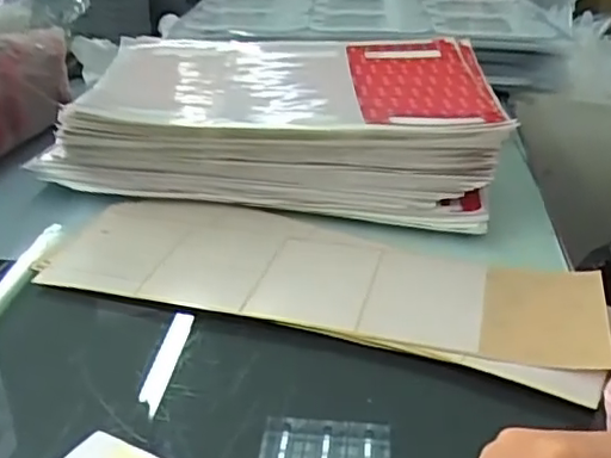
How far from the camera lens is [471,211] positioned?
0.491m

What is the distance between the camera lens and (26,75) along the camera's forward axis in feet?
2.016

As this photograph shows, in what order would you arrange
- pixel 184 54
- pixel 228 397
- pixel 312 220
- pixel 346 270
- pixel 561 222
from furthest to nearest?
1. pixel 561 222
2. pixel 184 54
3. pixel 312 220
4. pixel 346 270
5. pixel 228 397

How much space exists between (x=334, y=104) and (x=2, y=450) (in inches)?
41.24

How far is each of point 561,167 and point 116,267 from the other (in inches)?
45.43

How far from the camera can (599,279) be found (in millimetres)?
429

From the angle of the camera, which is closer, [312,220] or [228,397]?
[228,397]

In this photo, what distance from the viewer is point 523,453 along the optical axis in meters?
0.232

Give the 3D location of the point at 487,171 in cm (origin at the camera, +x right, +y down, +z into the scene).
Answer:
(12.6, -4.0, 48.9)

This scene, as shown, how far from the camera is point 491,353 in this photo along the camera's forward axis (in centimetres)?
37.4

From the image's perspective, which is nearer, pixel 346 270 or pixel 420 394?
pixel 420 394

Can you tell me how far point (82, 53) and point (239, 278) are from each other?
1.471 ft

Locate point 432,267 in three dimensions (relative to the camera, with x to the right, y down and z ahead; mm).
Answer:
(81, 25, 454)

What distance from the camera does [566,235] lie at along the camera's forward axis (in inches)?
60.20

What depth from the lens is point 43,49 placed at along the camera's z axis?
2.060ft

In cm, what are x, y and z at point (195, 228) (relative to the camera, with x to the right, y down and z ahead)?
(-7.6, 0.0, 49.0)

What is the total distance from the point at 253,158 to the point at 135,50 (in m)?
0.222

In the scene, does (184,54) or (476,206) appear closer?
(476,206)

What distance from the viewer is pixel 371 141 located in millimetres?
483

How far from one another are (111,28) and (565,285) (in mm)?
663

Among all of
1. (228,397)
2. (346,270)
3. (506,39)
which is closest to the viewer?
(228,397)

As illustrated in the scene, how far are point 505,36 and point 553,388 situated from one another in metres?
0.506

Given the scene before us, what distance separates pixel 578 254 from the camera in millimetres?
1574
